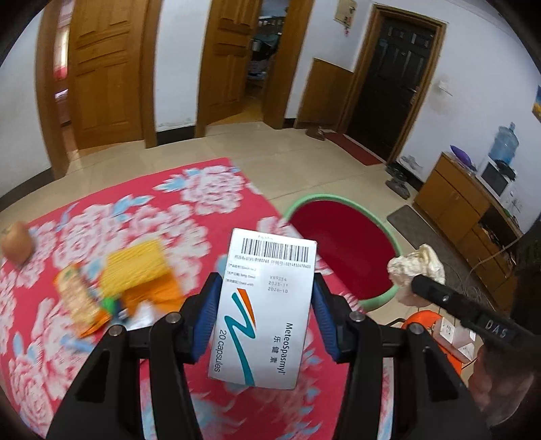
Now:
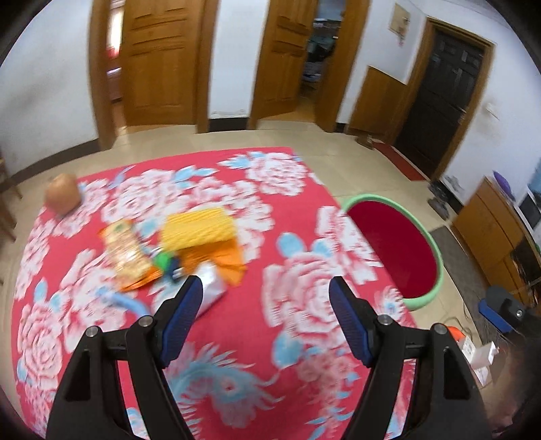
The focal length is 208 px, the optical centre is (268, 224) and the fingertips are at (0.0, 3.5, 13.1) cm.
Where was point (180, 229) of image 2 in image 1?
[117, 272]
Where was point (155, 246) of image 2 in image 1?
[100, 289]
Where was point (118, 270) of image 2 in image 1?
[73, 318]
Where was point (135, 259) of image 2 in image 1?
[85, 305]
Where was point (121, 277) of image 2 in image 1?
[77, 324]
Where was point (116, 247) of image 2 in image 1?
[68, 295]
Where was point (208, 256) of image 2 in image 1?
[146, 295]
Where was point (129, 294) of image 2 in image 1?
[87, 340]
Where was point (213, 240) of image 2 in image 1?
[145, 280]
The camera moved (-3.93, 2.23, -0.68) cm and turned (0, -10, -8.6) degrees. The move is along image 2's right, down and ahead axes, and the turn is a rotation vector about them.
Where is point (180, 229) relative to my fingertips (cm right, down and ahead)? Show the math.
Match in image 1: (117, 272)
Lens distortion: too large to triangulate
Estimated depth ≈ 19.6 cm
Right of the camera ≈ -8.8 cm
Down from the camera ≈ 0.6 cm
From the fingertips = (right, down, depth) − fingertips = (-8.8, 0.6, 19.6) − (0.0, 3.5, 13.1) = (-8.8, -2.9, 6.5) cm
If I closed now, would that point be between the fingertips? no
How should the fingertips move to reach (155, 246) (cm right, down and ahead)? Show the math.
Match in image 1: (100, 289)
Lens distortion: too large to triangulate
Estimated depth ≈ 22.2 cm
Right of the camera ≈ -13.5 cm
Down from the camera ≈ 2.7 cm
From the fingertips = (right, down, depth) − fingertips = (-13.5, 2.7, 22.2) − (0.0, 3.5, 13.1) = (-13.5, -0.8, 9.1) cm
If I closed now, would that point be between the fingertips? no
